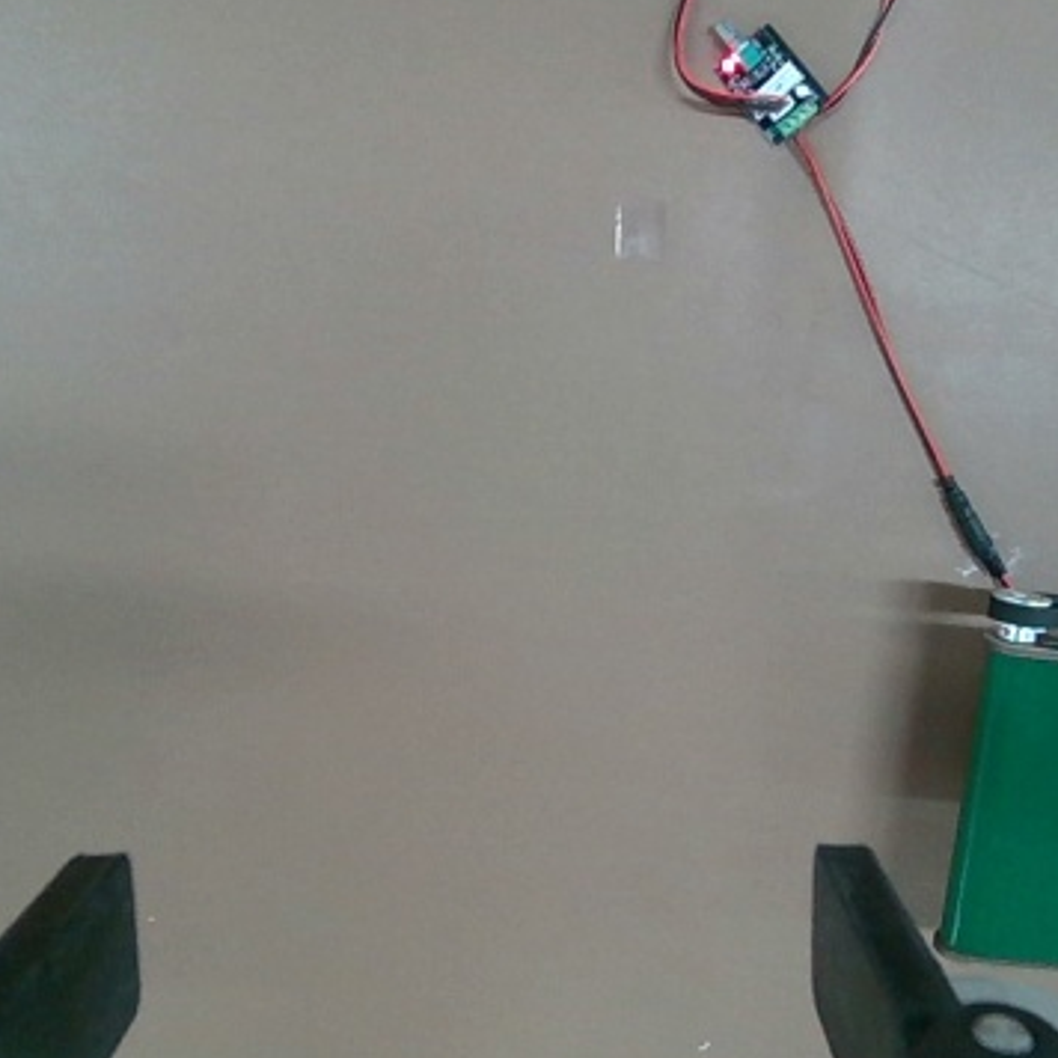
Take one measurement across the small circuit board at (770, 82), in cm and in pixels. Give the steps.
Real span ≈ 6.3 cm
Edge pixels: (721, 25), (804, 122)
Apparent span = sqrt((804 - 721)^2 + (122 - 25)^2) = 128 px
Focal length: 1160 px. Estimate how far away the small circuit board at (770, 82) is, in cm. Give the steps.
Depth = focal length * real span / apparent span = 1160 * 6.3 / 128 = 57.1 cm
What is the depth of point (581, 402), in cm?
58.5
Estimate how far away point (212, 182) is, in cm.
56.5
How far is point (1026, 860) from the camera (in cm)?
54.9
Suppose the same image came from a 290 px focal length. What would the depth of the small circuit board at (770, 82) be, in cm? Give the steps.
Depth = focal length * real span / apparent span = 290 * 6.3 / 128 = 14.3 cm
